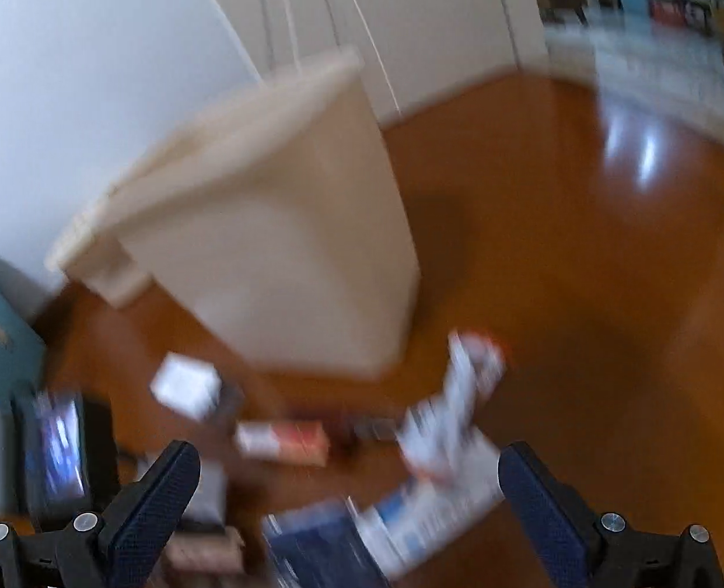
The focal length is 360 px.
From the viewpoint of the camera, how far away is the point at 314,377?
1.213 feet

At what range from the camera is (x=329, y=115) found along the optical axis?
0.198m

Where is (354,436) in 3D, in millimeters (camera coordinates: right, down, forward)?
(-6, 126, 304)

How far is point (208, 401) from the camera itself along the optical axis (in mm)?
338

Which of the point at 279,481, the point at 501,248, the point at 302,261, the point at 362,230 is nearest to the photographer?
the point at 302,261

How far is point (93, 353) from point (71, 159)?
509mm

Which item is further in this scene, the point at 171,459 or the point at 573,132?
the point at 573,132

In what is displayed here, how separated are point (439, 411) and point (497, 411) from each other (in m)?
0.051

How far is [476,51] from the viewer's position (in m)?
0.792

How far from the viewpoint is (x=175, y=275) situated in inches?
9.87

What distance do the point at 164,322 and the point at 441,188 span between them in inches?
19.60

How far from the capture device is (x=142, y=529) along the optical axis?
0.192 feet

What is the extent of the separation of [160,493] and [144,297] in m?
0.687

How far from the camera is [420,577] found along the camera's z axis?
0.685 feet

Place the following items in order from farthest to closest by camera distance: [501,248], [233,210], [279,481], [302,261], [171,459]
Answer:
[501,248]
[279,481]
[302,261]
[233,210]
[171,459]

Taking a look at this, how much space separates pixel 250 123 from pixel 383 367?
285 mm

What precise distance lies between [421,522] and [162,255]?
0.284 m

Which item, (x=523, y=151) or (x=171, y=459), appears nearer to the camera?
(x=171, y=459)

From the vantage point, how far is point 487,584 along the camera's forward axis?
0.190 m

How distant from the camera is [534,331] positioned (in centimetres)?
32.0

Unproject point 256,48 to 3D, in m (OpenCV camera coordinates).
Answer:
(-0.184, -0.463, 0.533)

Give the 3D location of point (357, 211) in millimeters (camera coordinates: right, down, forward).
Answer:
(-3, -58, 247)

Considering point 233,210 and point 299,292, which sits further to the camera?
point 299,292
